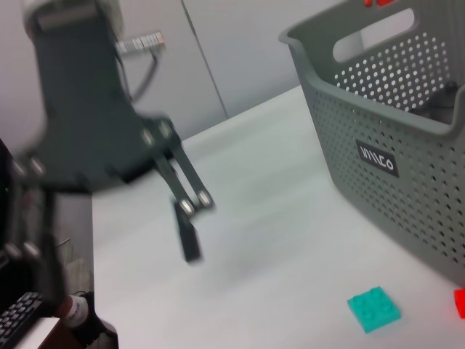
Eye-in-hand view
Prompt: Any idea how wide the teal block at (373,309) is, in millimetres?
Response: Approximately 33 millimetres.

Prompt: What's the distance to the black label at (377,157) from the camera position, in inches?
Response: Approximately 14.6 inches.

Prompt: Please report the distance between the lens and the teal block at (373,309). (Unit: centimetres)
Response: Approximately 36.6 centimetres.

